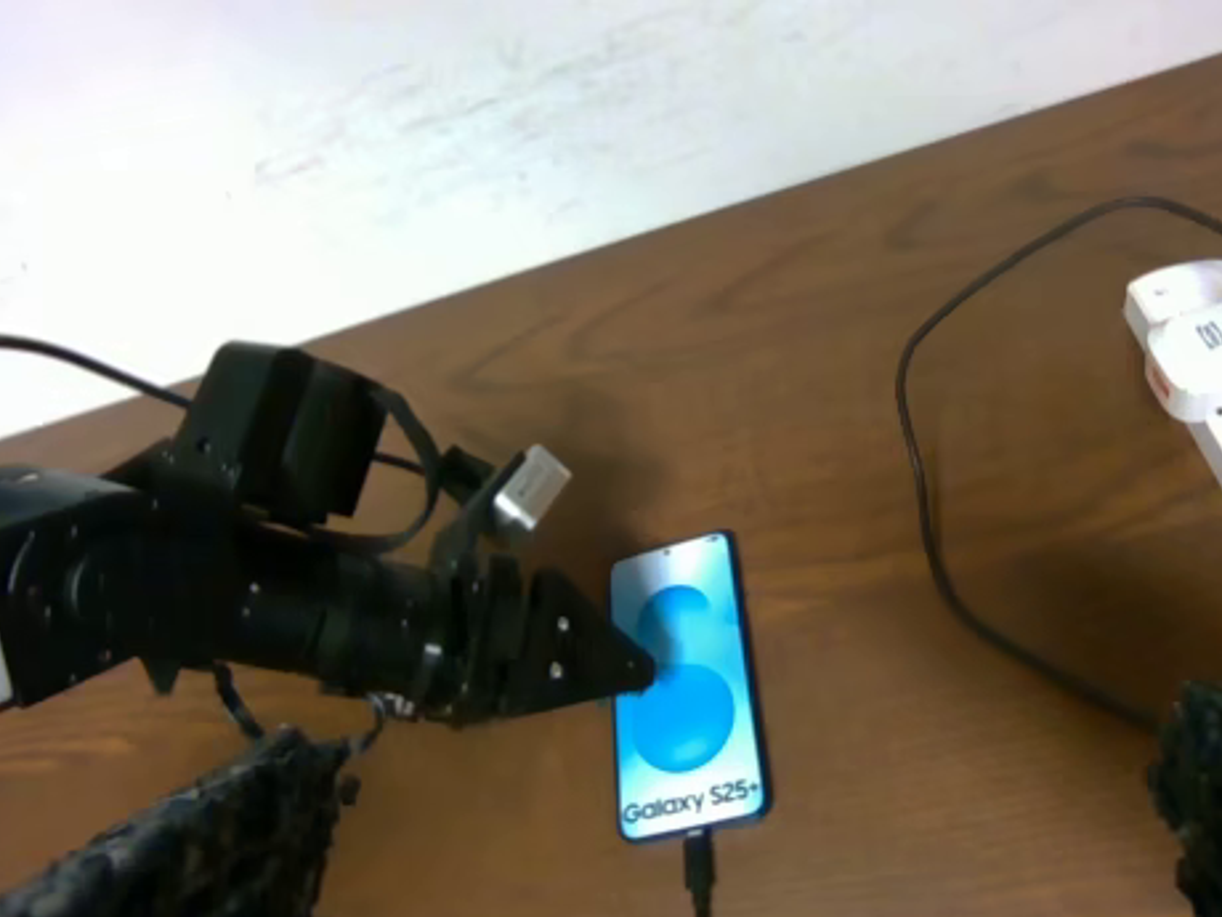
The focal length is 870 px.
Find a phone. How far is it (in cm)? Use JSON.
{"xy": [689, 726], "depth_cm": 42.4}
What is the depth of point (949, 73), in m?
0.59
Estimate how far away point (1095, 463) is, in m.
0.45
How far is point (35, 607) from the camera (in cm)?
25.8
